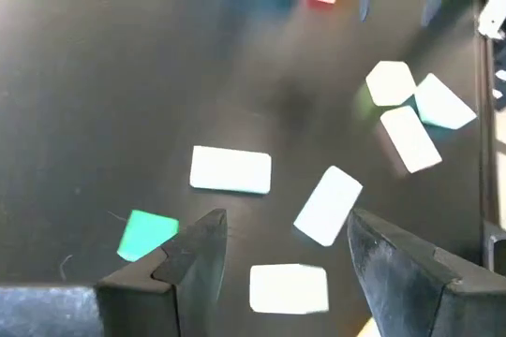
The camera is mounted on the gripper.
Question: Looking at this image, would you say the gripper sits to the right of the green block located at (x=147, y=234)? Reply YES or NO.
Answer: YES.

Question: the move from the whitish block located at (x=288, y=288) to the green block located at (x=147, y=234) in camera left/right, up/down, forward/back? Answer in m. Round it.
Answer: Left by 0.09 meters, then up by 0.05 meters, then back by 0.03 meters.

